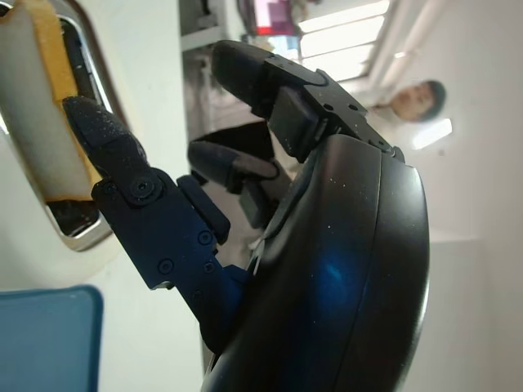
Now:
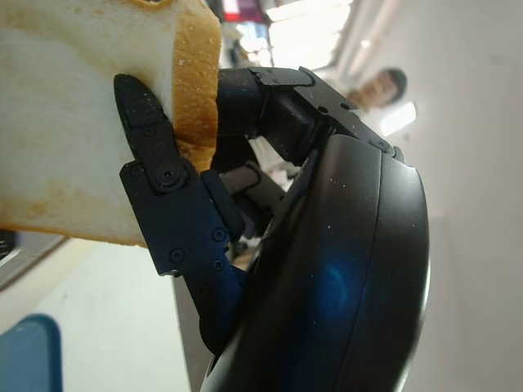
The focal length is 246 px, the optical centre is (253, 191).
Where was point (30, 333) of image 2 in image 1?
[80, 301]
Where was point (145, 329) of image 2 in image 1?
[171, 313]
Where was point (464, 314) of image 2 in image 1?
[495, 342]
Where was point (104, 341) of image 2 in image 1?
[136, 317]
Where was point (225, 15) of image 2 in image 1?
[257, 29]
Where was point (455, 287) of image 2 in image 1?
[487, 313]
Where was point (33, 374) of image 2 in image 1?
[79, 336]
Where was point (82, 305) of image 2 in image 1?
[122, 283]
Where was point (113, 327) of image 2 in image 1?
[145, 307]
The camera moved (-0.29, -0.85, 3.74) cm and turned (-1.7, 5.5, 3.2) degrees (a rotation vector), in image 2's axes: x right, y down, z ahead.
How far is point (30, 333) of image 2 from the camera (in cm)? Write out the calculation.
In image 1: (80, 301)
Lens distortion: too large to triangulate
Depth by eye ≈ 25.1 cm
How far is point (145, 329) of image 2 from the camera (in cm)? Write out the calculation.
In image 1: (171, 313)
Lens distortion: small
Corrected for the turn = (171, 313) rotated by (1.7, -5.5, -3.2) degrees = (152, 313)
Disparity in y = 313 - 329 = -16 px
Pixels from centre = 313 - 191 = 122 px
Depth = (focal length * move down - pixels from centre * move ahead) / disparity = (246 * (-0.85) - 122 * 3.74) / (-16) = (-209.1 - 456.28) / (-16) = -665.38 / (-16) = 41.6 cm
